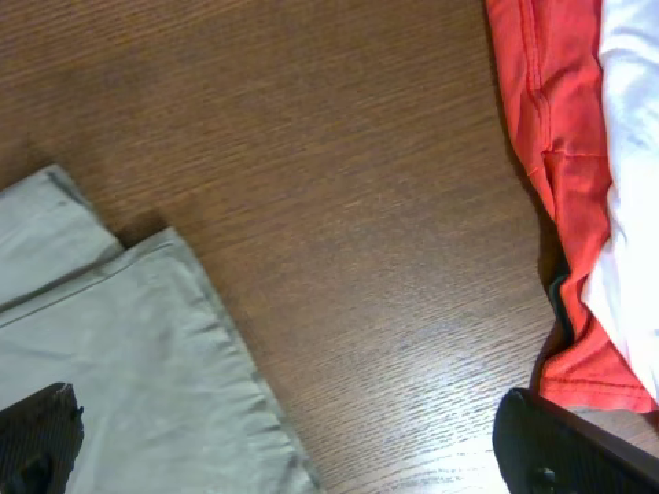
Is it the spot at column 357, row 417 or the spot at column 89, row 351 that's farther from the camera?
the spot at column 357, row 417
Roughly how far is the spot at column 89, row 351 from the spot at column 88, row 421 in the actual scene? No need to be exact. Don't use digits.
four centimetres
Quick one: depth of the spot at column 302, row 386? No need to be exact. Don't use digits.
twenty-three centimetres
